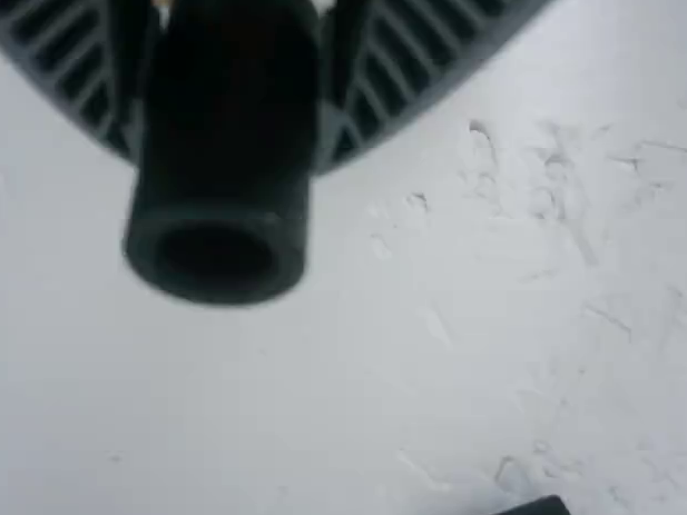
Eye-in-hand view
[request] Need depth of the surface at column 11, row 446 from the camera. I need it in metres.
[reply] 0.243
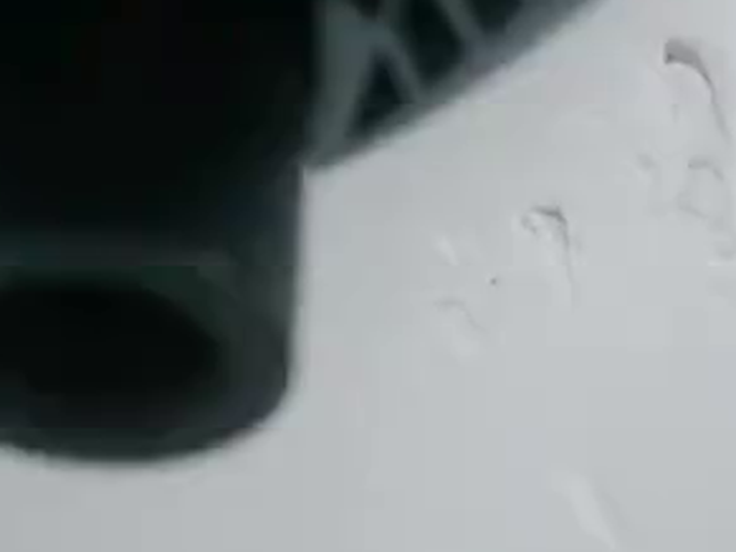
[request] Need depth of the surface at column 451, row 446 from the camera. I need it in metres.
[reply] 0.236
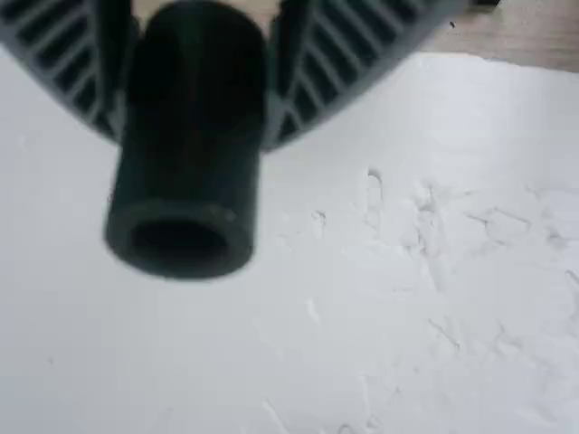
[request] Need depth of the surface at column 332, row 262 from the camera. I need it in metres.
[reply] 0.261
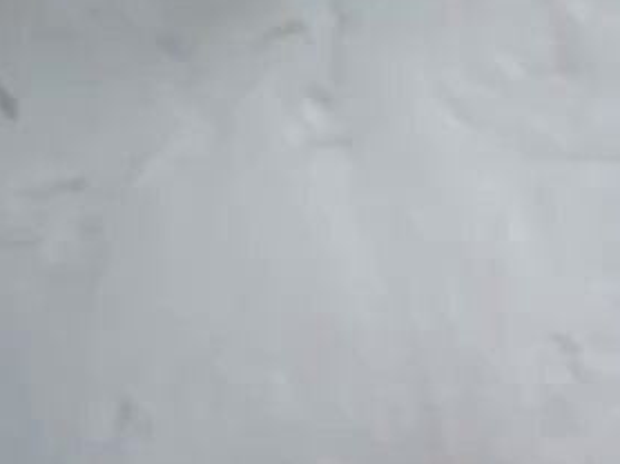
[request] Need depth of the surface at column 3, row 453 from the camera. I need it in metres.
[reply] 0.151
